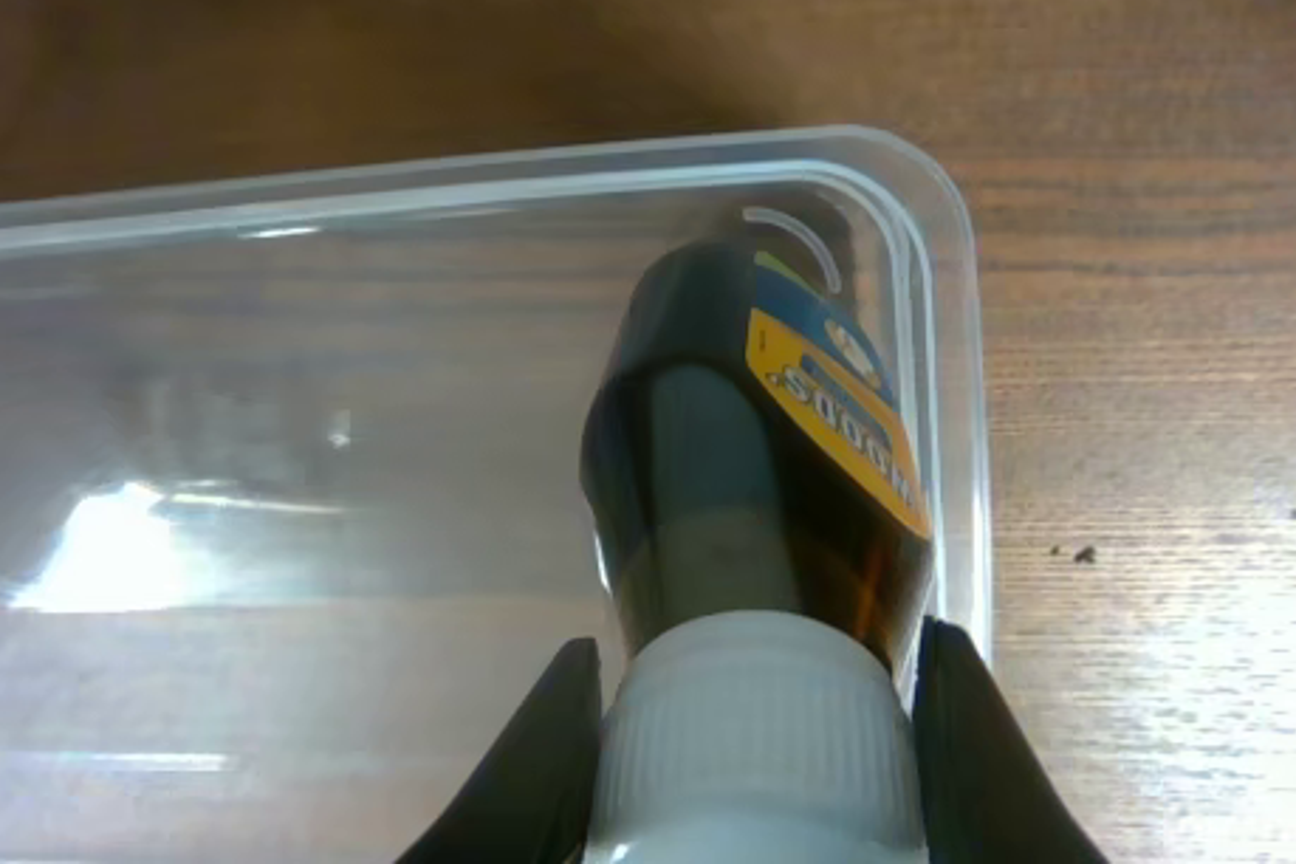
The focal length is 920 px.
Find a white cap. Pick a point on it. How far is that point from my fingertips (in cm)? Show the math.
Where the fingertips would meet: pixel (701, 689), depth ≈ 9.5 cm
White cap: pixel (758, 769), depth ≈ 6.7 cm
Ahead = object depth - fingertip depth = 6.7 - 9.5 = -2.8 cm
Right of the fingertips ≈ 0.4 cm
Down from the fingertips ≈ -0.4 cm
Total distance = √(ahead² + right² + down²) = √((-2.8)² + 0.4² + (-0.4)²) = 2.9 cm
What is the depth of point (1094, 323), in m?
0.234
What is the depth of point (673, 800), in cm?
6.8
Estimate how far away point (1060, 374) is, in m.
0.237
